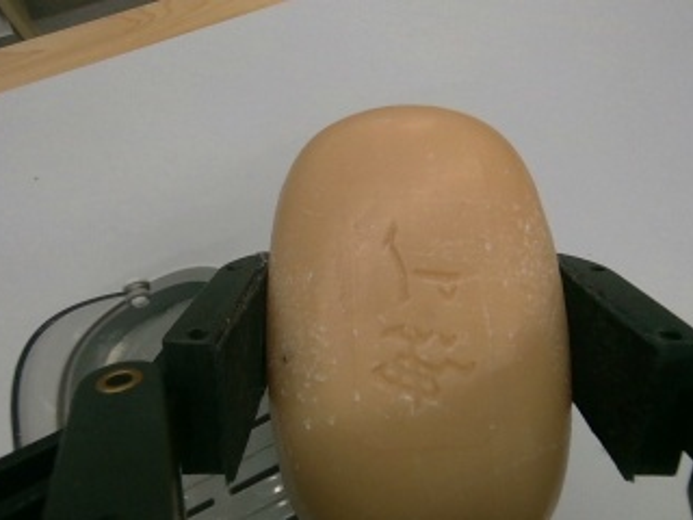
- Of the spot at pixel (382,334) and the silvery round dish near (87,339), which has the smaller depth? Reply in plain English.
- The spot at pixel (382,334) is closest.
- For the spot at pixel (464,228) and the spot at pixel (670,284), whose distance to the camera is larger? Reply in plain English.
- I think the spot at pixel (670,284).
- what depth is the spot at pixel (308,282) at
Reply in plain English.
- Depth: 7.7 centimeters.
